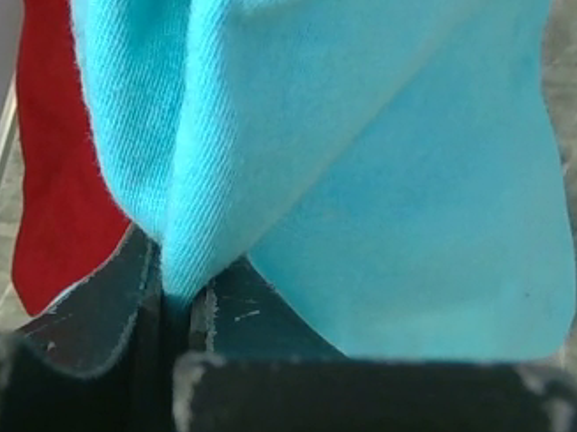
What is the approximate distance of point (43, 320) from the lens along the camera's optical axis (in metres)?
0.086

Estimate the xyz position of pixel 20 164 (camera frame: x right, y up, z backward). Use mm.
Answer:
(-178, 34, -443)

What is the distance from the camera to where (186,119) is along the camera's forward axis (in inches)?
3.70

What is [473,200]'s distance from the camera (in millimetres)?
203

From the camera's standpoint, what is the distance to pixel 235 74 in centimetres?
9.3

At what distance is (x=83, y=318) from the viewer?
0.276 ft

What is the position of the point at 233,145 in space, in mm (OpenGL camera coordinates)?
(-8, 10, -97)

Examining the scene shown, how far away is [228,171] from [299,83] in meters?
0.020

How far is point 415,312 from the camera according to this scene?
0.657 ft

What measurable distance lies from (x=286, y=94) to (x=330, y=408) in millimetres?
76

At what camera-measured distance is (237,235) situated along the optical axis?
10.5cm

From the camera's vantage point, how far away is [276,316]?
0.288 feet

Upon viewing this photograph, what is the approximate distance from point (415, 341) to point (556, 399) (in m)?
0.174

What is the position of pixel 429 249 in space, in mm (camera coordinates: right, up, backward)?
(38, -9, -194)

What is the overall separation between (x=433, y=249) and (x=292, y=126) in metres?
0.099

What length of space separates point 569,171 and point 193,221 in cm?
28.4

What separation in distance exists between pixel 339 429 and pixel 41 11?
0.435m

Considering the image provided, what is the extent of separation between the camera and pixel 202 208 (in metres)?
0.097
